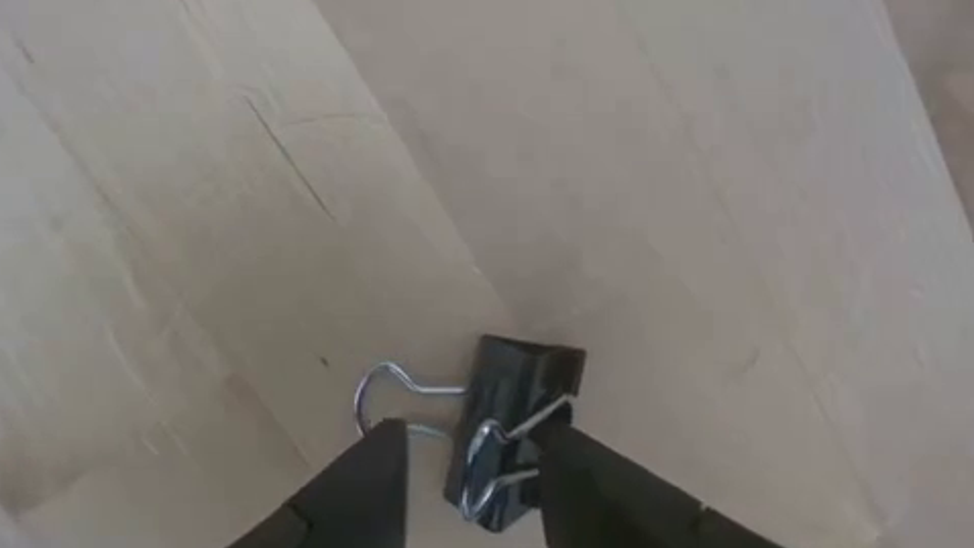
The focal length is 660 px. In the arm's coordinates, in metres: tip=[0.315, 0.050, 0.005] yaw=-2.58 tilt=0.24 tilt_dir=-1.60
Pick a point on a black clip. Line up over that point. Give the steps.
Black clip: at (508, 434)
Going straight down, the gripper lands at: (466, 438)
Gap right in the image ≈ 0.007 m
Gap up in the image ≈ 0.002 m
Image right, in the arm's axes = (cos(yaw), sin(yaw)) = (cos(-2.58), sin(-2.58)) = (-0.846, -0.533)
Image up, in the arm's axes = (-sin(yaw), cos(yaw)) = (0.533, -0.846)
Move = gap right × image right + gap up × image up = 0.007 × (-0.846, -0.533) + 0.002 × (0.533, -0.846) = (-0.005, -0.005) m
Goal = tip + move = (0.315, 0.050) + (-0.005, -0.005) = (0.310, 0.045) m
Length of the move = √((-0.005)² + (-0.005)²) = 0.007 m
Lined up before moving (within 0.02 m)? 0.007 < 0.02, so yes
